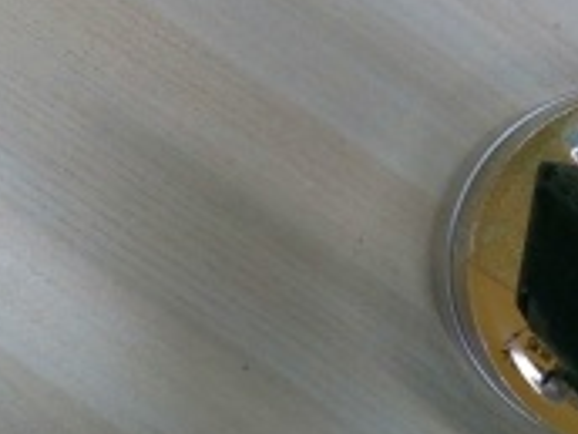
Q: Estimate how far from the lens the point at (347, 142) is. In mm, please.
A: 163 millimeters.
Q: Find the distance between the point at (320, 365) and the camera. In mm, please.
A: 165 millimeters.
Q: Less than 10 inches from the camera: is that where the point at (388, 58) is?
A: Yes.
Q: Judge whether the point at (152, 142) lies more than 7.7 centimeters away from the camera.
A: Yes.
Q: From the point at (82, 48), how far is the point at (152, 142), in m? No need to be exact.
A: 0.03 meters.
